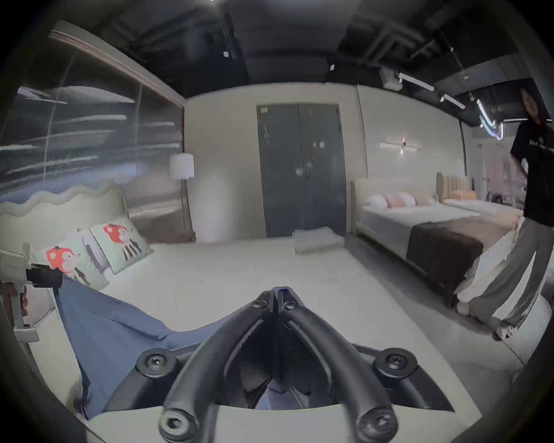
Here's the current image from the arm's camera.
Can you tell how far the spot at (427, 251) is from the camera (meters)? Reply in plain English.
Answer:
Measured from the camera, the spot at (427, 251) is 1.07 meters away.
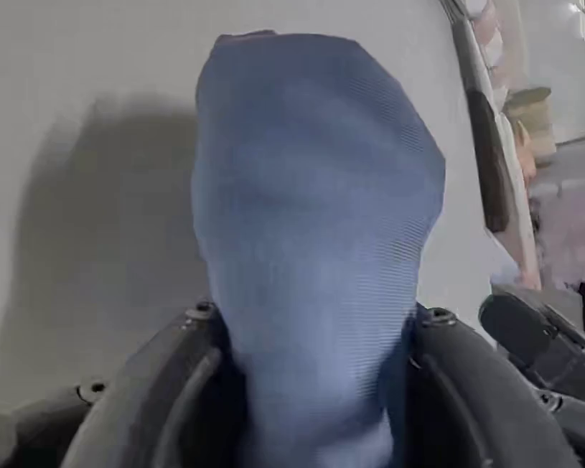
Can you tell how far the spot at (559, 92) is from the camera (meters)? Reply in plain English.
Answer:
Measured from the camera, the spot at (559, 92) is 3.97 meters away.
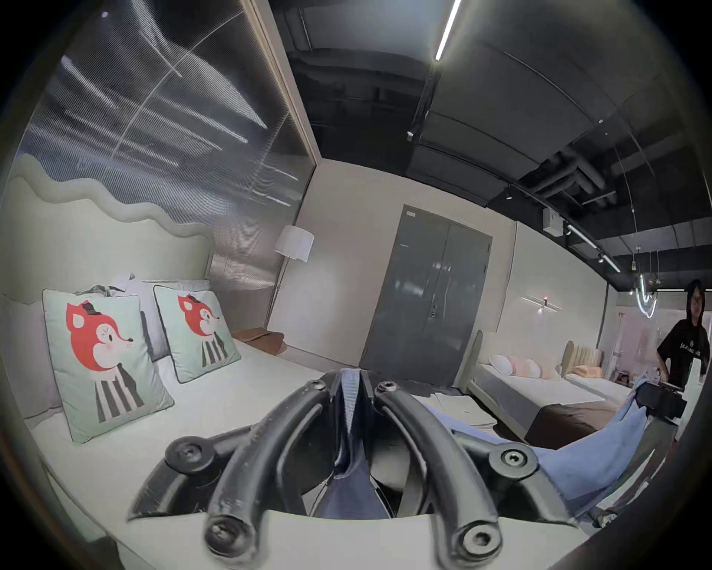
Can you tell how far the spot at (217, 191) is from the camera (meters)? Reply in plain English.
Answer:
Measured from the camera, the spot at (217, 191) is 1.17 meters away.
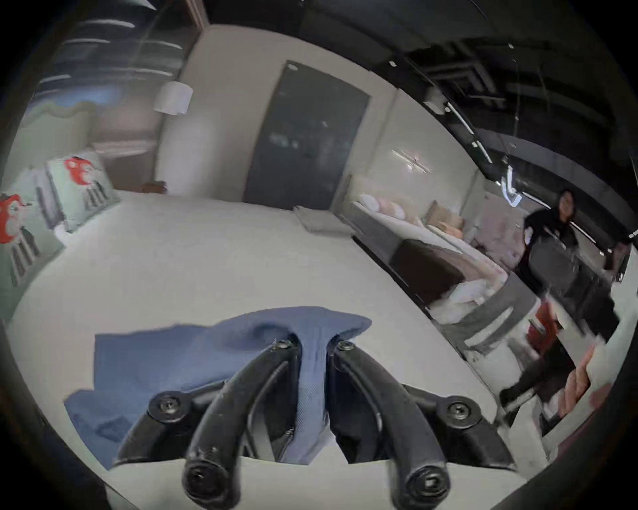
Can you tell how far the spot at (459, 170) is from the camera (meters)? Reply in plain English.
Answer:
Measured from the camera, the spot at (459, 170) is 3.59 meters away.
